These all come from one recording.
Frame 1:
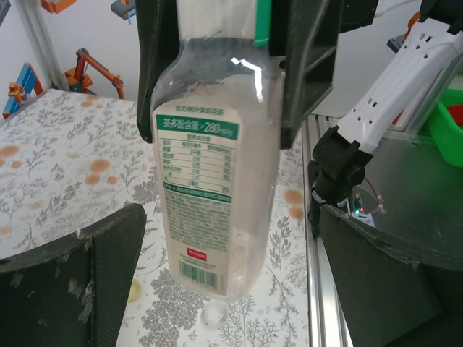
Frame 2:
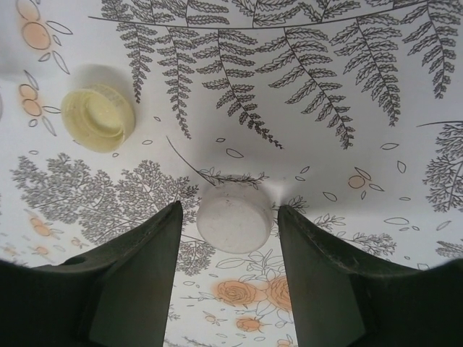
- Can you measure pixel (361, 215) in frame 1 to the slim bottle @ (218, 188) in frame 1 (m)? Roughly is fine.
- roughly 0.49 m
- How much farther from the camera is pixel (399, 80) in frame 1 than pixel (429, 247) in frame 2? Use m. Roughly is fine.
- 0.26 m
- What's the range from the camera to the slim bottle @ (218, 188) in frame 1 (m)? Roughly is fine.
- roughly 0.14 m
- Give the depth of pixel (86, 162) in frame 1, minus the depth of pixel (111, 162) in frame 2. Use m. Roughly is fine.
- 0.44 m
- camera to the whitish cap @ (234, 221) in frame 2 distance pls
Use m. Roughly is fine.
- roughly 0.15 m
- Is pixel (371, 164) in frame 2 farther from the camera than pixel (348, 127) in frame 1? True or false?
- false
